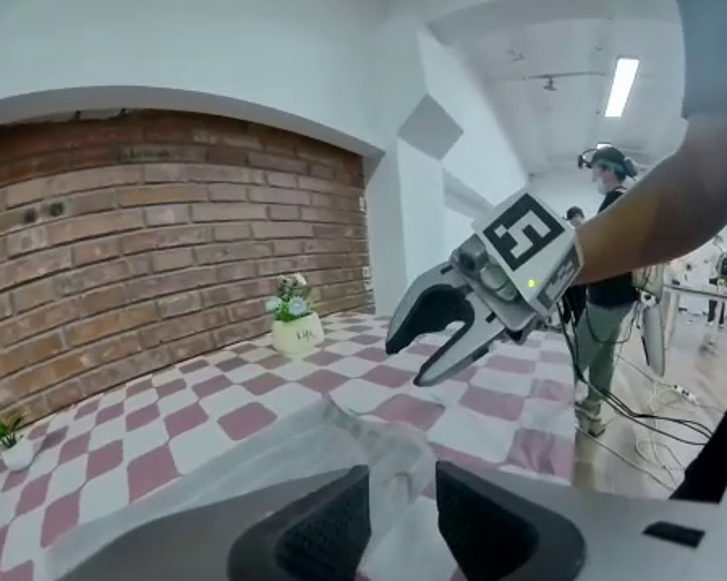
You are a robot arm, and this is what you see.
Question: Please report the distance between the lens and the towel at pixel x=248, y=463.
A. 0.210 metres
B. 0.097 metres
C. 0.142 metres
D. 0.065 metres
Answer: A

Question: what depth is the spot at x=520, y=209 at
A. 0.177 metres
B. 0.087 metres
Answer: A

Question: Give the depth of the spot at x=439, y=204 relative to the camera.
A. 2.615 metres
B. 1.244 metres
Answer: B

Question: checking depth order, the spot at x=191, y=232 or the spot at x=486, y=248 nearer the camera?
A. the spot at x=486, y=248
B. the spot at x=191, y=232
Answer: A

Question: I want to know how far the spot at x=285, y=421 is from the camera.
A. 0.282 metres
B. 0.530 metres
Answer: A

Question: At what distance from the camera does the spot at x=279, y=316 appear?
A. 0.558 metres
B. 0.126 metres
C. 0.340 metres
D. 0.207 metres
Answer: A

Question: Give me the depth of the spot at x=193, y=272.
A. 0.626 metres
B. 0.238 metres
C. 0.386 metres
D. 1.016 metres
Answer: A

